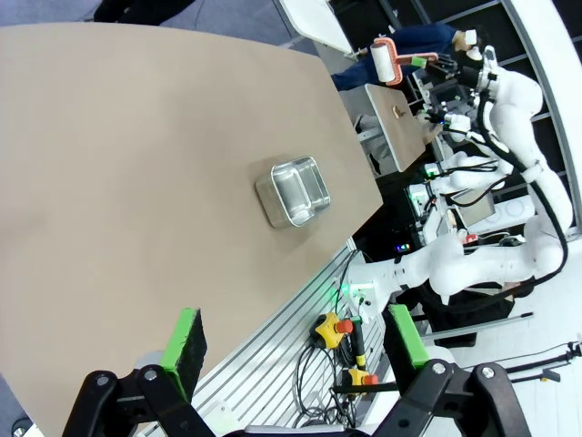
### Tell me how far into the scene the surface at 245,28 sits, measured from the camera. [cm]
226.8 cm

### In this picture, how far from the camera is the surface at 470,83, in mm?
690 mm

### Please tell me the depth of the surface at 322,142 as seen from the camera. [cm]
92.7 cm

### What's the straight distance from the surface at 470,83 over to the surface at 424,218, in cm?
156.7 cm

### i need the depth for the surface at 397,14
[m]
3.242 m

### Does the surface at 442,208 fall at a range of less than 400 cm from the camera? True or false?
True

